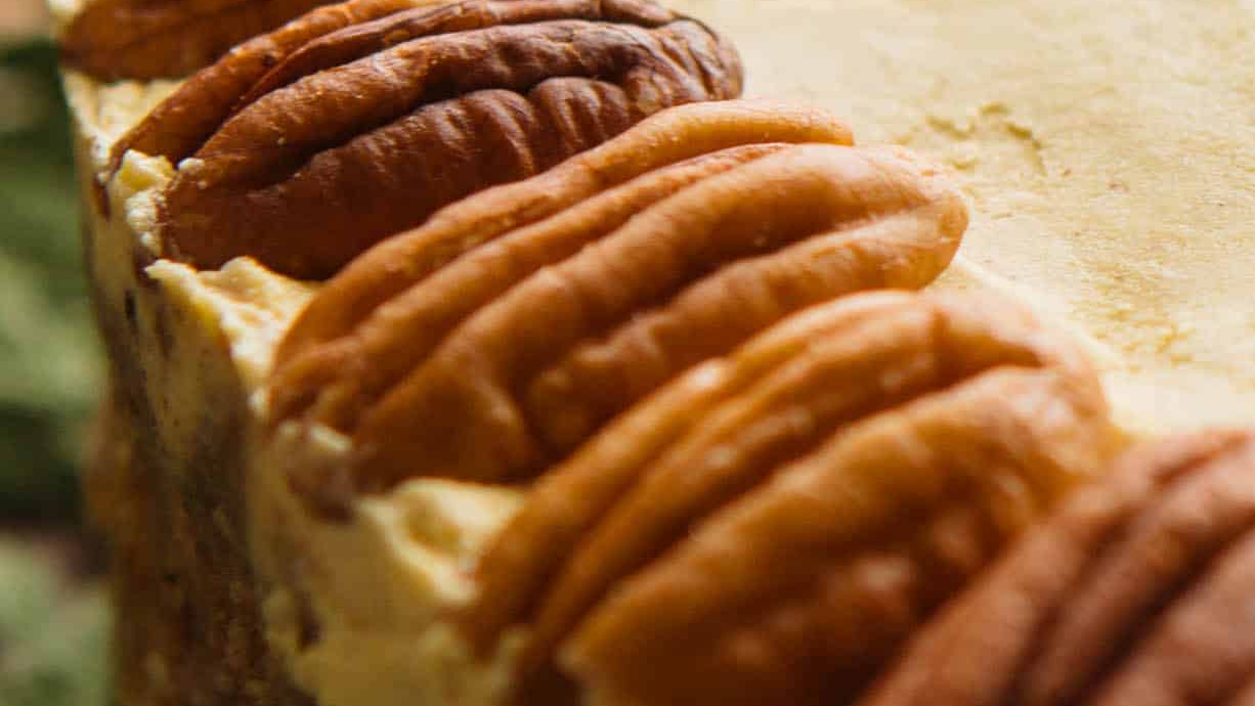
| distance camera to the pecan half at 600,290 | 13.4 in. |
